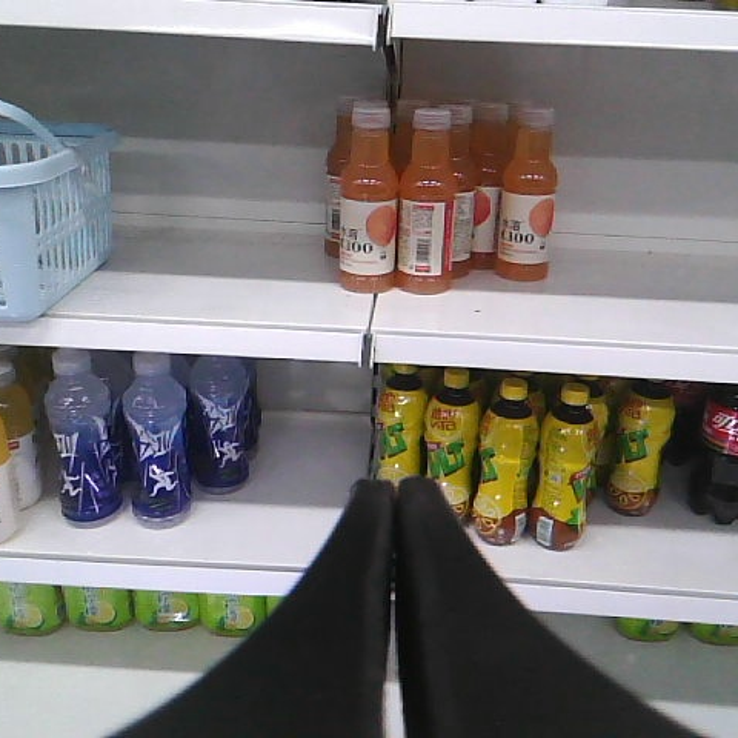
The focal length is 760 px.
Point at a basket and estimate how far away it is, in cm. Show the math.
Location: (6, 200)
Edge pixels: (4, 320), (10, 105)
Apparent span = √((10 - 4)² + (320 - 105)²) = 215 px
Real span ≈ 19.8 cm
Distance from the camera = focal length × real span / apparent span = 760 × 19.8 / 215 = 70.0 cm
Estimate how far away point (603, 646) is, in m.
1.11
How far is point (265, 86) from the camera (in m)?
1.00
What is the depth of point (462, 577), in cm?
8.7
